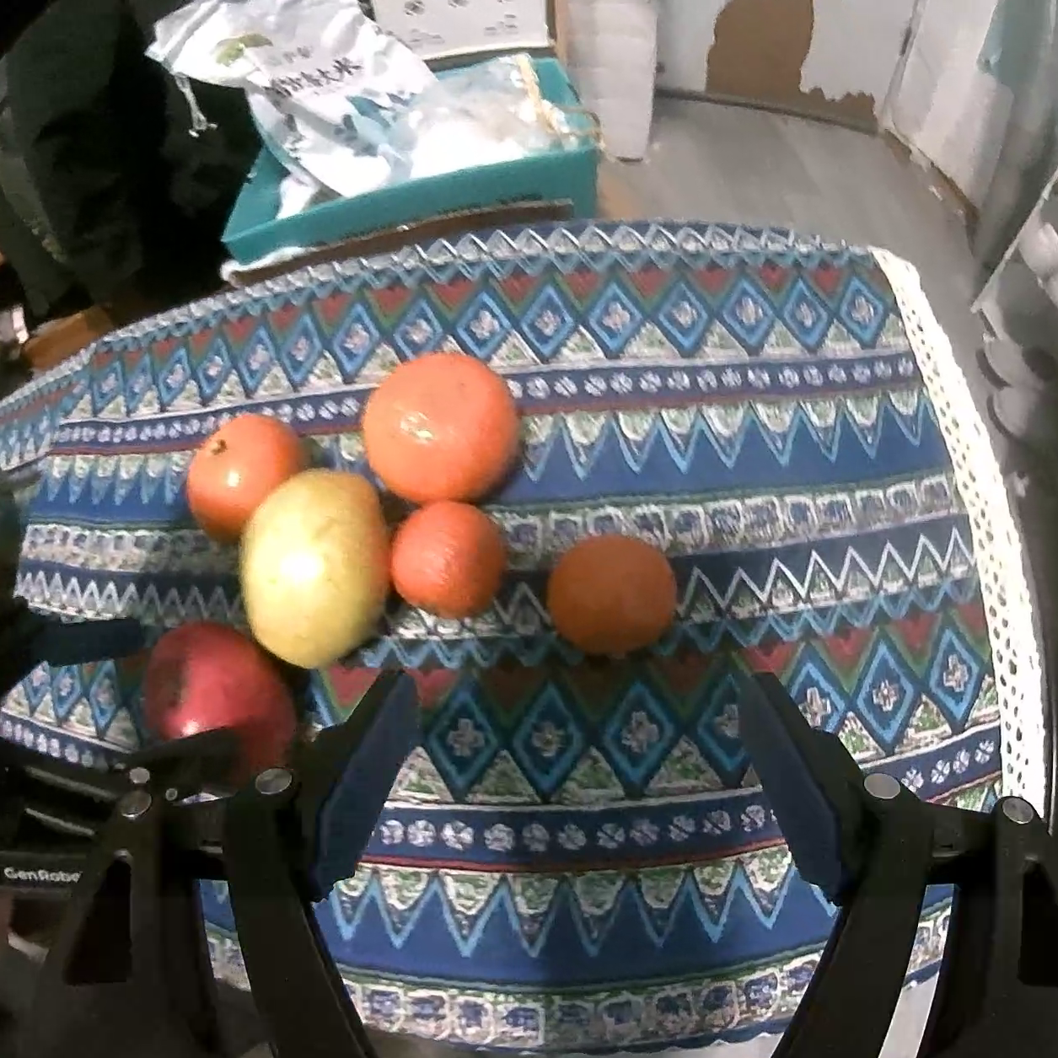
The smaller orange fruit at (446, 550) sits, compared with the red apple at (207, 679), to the right in the photo.
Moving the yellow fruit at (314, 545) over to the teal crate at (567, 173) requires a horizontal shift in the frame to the right.
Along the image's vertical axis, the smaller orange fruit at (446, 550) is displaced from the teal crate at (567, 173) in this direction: down.
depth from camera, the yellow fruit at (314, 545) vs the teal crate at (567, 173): closer
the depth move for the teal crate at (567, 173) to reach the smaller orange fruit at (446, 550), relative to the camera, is closer
